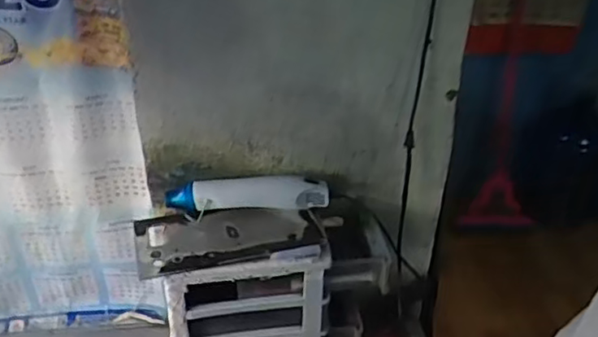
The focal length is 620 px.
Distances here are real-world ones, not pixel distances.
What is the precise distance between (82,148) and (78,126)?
0.037 metres

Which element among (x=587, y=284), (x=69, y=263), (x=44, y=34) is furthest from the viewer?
(x=587, y=284)

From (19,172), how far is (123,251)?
0.659ft

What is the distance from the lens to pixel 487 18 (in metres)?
1.899

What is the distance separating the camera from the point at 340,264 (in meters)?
0.814

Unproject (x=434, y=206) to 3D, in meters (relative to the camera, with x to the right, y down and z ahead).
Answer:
(0.213, 0.060, 0.976)

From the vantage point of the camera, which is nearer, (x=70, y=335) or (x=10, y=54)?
(x=10, y=54)

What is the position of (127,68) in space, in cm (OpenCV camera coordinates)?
(-22.0, -12.8, 79.5)

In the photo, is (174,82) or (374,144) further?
(374,144)

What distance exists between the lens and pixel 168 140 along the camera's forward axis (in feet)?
2.731

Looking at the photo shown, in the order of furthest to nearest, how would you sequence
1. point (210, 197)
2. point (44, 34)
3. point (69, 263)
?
point (69, 263)
point (210, 197)
point (44, 34)

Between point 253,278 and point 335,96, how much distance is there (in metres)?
0.269

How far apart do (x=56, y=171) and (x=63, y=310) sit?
0.939ft

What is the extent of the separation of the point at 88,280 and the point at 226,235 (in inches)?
12.98

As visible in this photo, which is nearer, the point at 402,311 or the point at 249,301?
the point at 249,301

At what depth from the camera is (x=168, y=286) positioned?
76.7cm

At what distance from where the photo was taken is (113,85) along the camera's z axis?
0.814 m

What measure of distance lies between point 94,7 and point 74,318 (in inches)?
21.55

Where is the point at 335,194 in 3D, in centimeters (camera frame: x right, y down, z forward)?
(5.4, 3.8, 92.3)

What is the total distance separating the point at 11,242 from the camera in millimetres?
955

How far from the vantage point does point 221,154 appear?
86.0cm

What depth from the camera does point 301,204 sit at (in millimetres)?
867

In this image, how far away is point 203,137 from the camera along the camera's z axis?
2.732ft
